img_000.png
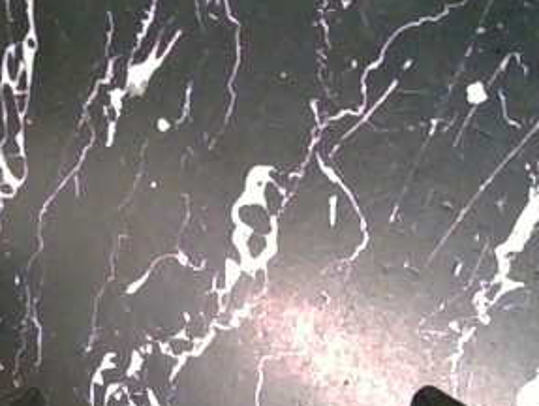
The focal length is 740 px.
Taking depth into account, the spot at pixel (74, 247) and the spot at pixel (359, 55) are 17.4 cm apart.
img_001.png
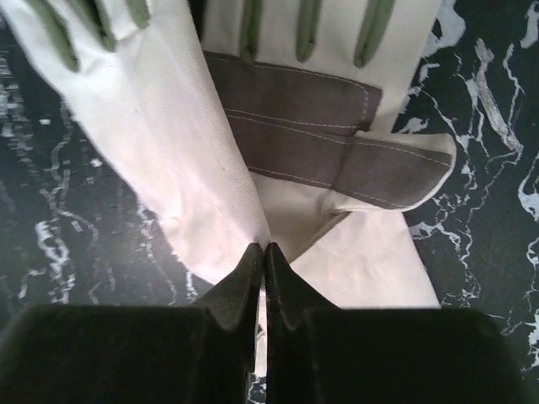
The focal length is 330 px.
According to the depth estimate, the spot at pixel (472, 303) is 25.8 cm from the camera.
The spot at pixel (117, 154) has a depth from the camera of 23.8 cm.
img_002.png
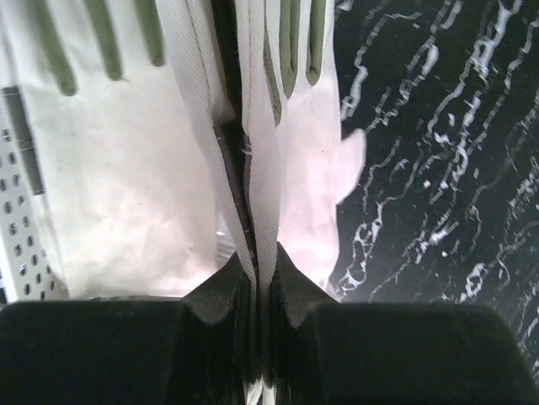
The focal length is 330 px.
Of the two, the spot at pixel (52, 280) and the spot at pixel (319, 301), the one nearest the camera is the spot at pixel (319, 301).
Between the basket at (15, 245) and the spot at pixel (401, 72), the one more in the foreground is the basket at (15, 245).
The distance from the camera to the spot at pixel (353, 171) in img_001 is 21.3 cm.
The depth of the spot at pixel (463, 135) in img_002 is 33.9 cm.
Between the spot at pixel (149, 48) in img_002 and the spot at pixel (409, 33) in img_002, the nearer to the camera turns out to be the spot at pixel (149, 48) in img_002.
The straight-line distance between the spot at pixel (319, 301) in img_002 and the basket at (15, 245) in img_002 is 23.2 cm.
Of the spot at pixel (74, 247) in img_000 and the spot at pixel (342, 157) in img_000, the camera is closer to the spot at pixel (342, 157) in img_000.
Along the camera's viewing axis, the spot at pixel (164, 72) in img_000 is 32.2 cm out.
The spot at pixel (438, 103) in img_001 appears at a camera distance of 21.3 cm.
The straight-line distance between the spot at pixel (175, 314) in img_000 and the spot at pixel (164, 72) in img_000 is 10.4 cm.
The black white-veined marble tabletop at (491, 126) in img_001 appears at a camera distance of 21.3 cm.
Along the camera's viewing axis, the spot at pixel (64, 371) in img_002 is 3.0 cm out.
